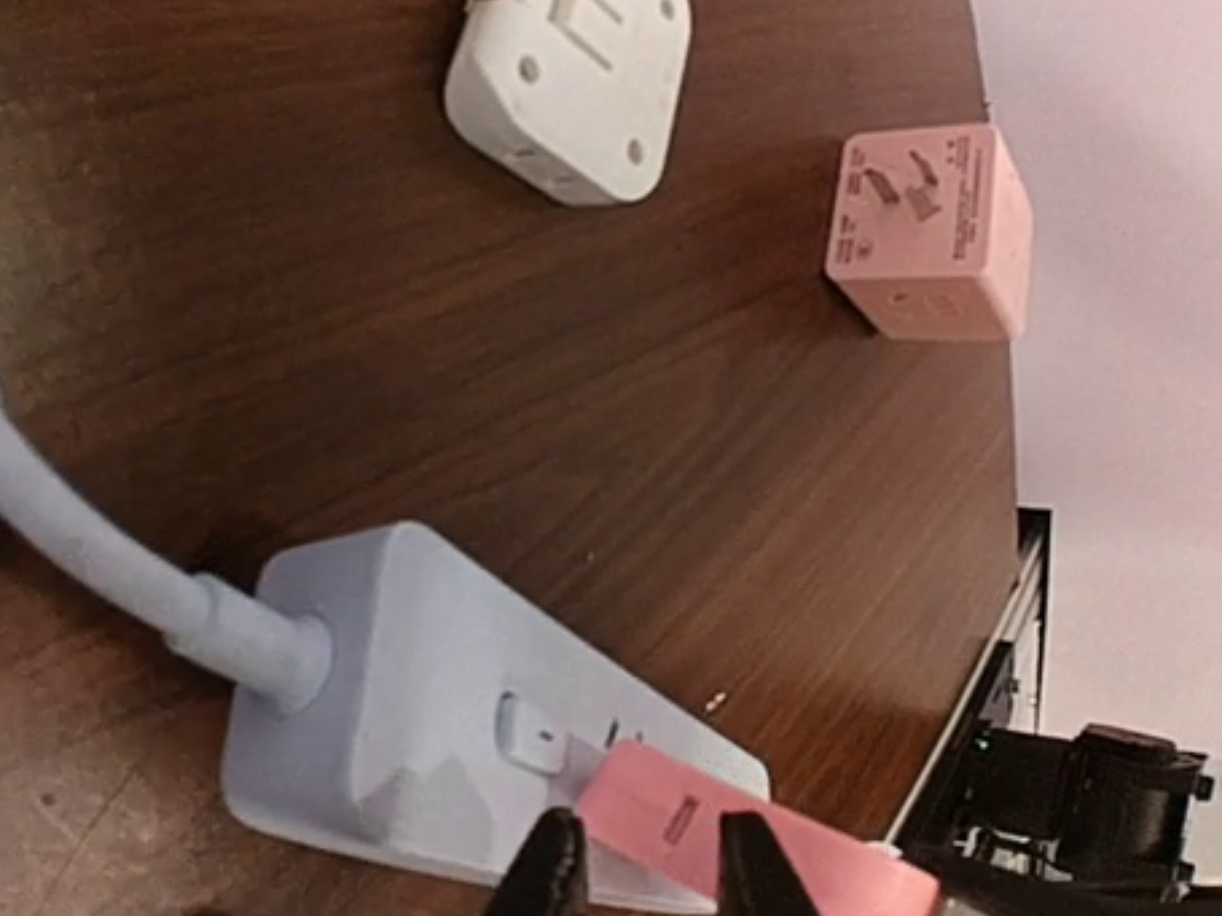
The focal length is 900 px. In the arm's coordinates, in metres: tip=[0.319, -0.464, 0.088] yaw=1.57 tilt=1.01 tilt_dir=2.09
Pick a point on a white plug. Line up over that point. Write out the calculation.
White plug: at (570, 60)
Spot straight below the gripper: (471, 782)
Gap right in the picture ≈ 0.058 m
Gap up in the picture ≈ 0.119 m
Picture right, in the arm's axes = (cos(yaw), sin(yaw)) = (cos(1.57), sin(1.57)) = (0.001, 1.000)
Picture up, in the arm's axes = (-sin(yaw), cos(yaw)) = (-1.000, 0.001)
Move = gap right × picture right + gap up × picture up = 0.058 × (0.001, 1.000) + 0.119 × (-1.000, 0.001) = (-0.119, 0.058) m
Target = tip + move = (0.319, -0.464) + (-0.119, 0.058) = (0.200, -0.406) m
Length of the move = √((-0.119)² + 0.058²) = 0.132 m
Lined up to begin with (within 0.02 m)? 0.132 ≥ 0.02, so no
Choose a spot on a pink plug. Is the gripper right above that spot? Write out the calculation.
Pink plug: at (653, 809)
Spot straight below the gripper: (471, 782)
Gap right in the picture ≈ 0.023 m
Gap up in the picture ≈ -0.009 m
Picture right, in the arm's axes = (cos(yaw), sin(yaw)) = (cos(1.57), sin(1.57)) = (0.001, 1.000)
Picture up, in the arm's axes = (-sin(yaw), cos(yaw)) = (-1.000, 0.001)
Move = gap right × picture right + gap up × picture up = 0.023 × (0.001, 1.000) + (-0.009) × (-1.000, 0.001) = (0.009, 0.023) m
Target = tip + move = (0.319, -0.464) + (0.009, 0.023) = (0.328, -0.441) m
Length of the move = √(0.009² + 0.023²) = 0.025 m
Lined up (within 0.02 m)? 0.025 ≥ 0.02, so no
